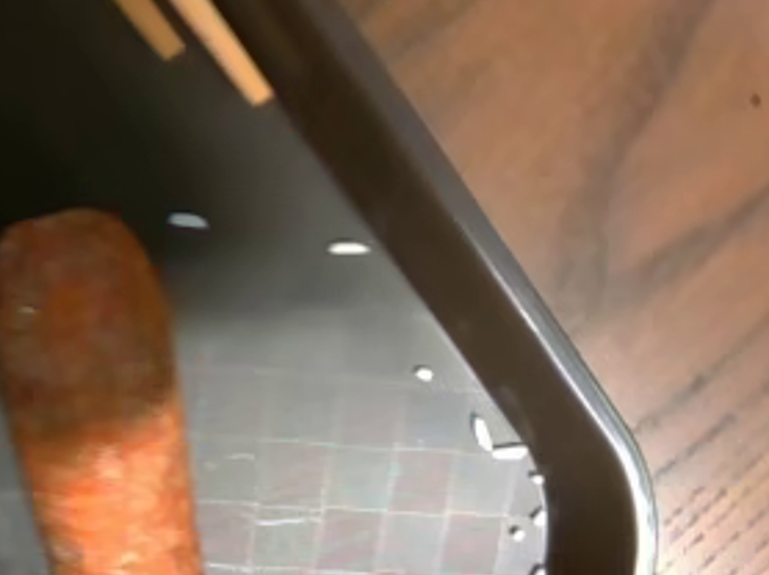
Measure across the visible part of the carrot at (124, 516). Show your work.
Actual size ≈ 2.3 cm
Opposite edges: (43, 530), (191, 506)
Apparent size = sqrt((191 - 43)^2 + (530 - 506)^2) = 150 px
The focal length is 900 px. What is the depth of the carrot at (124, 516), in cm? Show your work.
Distance from the camera = focal length * actual size / apparent size = 900 * 2.3 / 150 = 13.8 cm
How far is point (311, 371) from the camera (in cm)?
16.3
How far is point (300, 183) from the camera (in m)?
0.15
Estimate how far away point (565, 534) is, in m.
0.18
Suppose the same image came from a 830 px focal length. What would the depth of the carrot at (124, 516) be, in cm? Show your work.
Distance from the camera = focal length * actual size / apparent size = 830 * 2.3 / 150 = 12.7 cm
